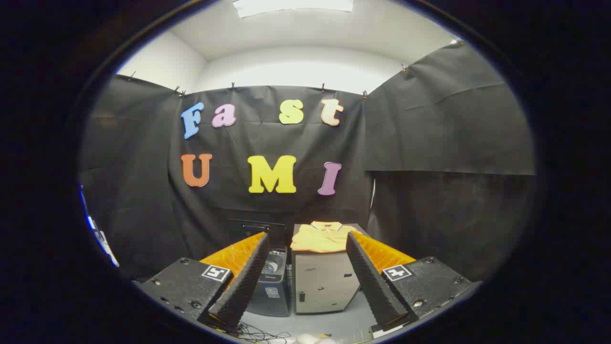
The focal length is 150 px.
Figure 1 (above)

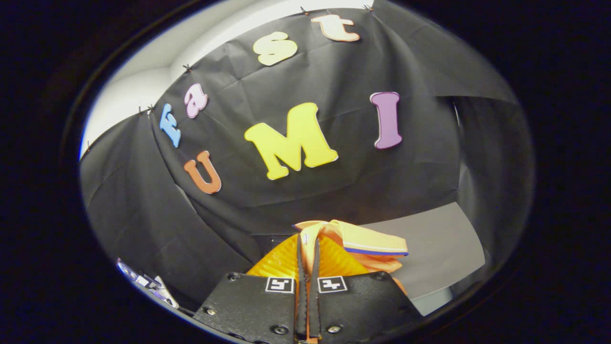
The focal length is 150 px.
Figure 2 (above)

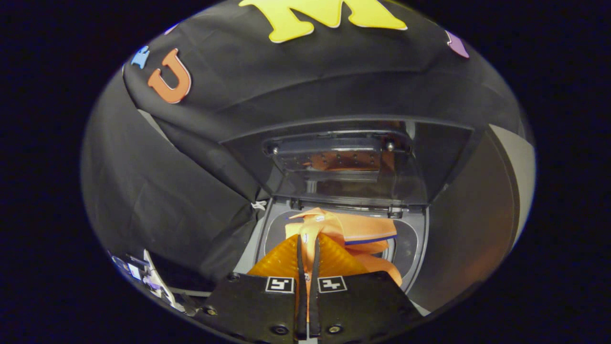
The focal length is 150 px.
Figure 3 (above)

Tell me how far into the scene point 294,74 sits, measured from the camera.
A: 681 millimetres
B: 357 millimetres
B: 357 millimetres
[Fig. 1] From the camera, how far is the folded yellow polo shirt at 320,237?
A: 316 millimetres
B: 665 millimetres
B: 665 millimetres
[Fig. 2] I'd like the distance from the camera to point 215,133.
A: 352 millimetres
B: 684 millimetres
B: 684 millimetres
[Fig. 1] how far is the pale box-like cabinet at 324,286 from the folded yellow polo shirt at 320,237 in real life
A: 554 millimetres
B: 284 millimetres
B: 284 millimetres
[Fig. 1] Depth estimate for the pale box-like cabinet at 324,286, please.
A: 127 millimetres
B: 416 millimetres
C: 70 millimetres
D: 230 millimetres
B: 416 millimetres
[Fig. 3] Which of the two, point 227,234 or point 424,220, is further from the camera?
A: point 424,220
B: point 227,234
B: point 227,234
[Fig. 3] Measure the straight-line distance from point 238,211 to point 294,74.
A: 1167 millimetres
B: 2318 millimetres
A: 1167 millimetres
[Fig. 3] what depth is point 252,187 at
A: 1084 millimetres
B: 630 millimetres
A: 1084 millimetres
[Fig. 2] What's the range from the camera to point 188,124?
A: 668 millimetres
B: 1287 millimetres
A: 668 millimetres
